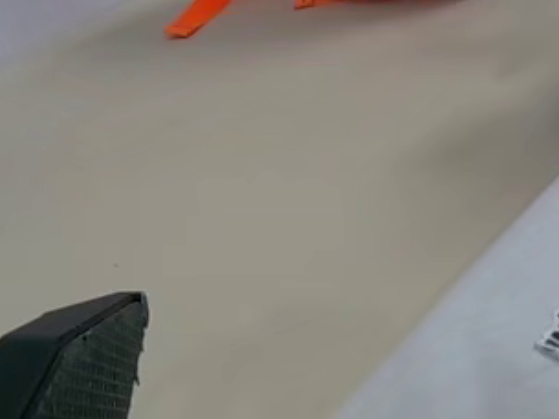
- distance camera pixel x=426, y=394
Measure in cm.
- 17.7cm
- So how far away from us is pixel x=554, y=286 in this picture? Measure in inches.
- 8.0in
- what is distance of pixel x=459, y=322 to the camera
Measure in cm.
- 19.8cm
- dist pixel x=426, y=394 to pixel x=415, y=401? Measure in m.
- 0.004m
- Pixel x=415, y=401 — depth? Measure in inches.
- 6.9in
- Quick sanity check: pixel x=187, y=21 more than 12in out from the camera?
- Yes
